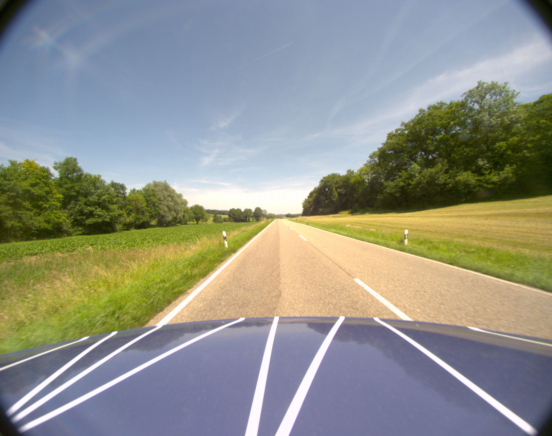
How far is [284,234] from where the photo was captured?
17.9 meters

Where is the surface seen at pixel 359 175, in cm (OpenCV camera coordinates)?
(3071, -1637, 7193)

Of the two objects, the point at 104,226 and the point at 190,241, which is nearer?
the point at 190,241

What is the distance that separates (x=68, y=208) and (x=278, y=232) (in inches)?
2077

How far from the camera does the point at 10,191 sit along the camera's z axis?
31229 millimetres

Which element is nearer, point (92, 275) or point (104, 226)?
point (92, 275)

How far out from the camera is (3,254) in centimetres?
1688

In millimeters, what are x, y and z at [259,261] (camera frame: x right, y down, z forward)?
(-662, 1582, 7443)

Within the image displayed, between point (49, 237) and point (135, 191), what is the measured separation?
46.1m

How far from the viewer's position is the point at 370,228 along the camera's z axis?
62.3 ft

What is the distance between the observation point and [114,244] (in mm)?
22895

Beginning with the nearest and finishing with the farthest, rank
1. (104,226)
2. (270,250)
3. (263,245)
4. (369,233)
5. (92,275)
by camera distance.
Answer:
(92,275) → (270,250) → (263,245) → (369,233) → (104,226)

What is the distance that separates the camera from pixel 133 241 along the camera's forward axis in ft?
79.0

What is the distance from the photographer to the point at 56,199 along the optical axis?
38.0 m

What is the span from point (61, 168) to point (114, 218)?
1553 cm

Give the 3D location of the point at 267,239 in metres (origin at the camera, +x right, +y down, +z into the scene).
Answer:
(-0.74, 1.47, 14.47)

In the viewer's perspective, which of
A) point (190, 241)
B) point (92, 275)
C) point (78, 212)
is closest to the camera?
point (92, 275)

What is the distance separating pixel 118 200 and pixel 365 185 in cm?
8284

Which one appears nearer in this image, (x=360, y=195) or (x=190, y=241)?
(x=190, y=241)

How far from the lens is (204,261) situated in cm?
729

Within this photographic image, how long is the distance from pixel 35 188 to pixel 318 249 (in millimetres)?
53214

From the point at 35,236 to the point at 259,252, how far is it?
51.1m

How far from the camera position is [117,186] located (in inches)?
2456
